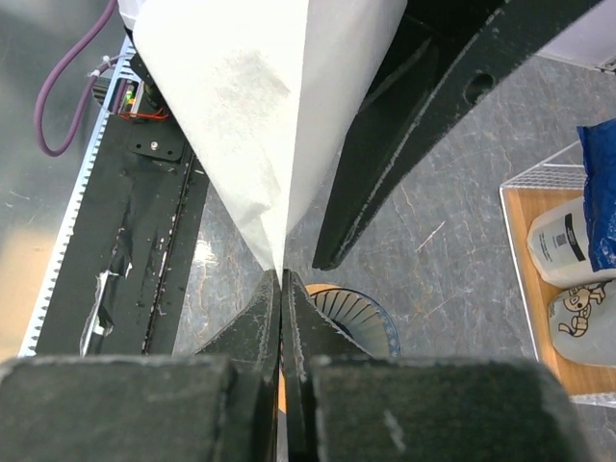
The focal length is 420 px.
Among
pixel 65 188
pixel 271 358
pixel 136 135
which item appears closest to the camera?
pixel 271 358

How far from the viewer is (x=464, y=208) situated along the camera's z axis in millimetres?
616

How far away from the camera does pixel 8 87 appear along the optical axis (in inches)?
20.23

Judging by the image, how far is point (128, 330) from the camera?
0.464 metres

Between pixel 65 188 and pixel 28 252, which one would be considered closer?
pixel 28 252

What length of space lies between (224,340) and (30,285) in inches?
18.69

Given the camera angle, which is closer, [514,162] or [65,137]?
[65,137]

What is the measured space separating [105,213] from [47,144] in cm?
11.9

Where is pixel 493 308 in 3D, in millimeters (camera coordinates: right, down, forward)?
(252, 106, 577)

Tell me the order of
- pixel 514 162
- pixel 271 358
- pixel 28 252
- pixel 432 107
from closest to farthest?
pixel 271 358 < pixel 432 107 < pixel 28 252 < pixel 514 162

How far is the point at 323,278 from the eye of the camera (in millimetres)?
536

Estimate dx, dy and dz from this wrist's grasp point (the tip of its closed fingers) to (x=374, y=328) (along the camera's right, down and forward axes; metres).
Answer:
(0.064, 0.063, 0.196)

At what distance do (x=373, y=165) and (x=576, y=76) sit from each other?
79.7 centimetres

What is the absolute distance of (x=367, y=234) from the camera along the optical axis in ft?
1.865

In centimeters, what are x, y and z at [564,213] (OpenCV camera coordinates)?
(33.1, -2.3, 55.0)

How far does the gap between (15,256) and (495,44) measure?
1.721ft

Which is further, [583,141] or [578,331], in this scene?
[578,331]

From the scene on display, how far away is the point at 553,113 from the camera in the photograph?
0.711 m

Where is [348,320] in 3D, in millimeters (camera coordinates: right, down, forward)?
(35, 77, 363)

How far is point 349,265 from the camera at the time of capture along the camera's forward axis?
0.550 metres

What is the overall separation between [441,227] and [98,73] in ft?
1.695

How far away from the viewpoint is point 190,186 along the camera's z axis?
53.6cm

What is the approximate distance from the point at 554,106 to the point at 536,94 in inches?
1.44

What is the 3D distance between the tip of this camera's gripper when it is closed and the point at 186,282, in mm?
378

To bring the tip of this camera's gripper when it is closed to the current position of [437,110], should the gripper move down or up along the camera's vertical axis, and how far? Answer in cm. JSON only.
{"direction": "up", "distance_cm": 5.4}

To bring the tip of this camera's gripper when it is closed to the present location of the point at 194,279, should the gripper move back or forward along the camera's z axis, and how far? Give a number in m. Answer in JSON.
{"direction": "forward", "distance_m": 0.351}

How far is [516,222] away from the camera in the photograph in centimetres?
61.7
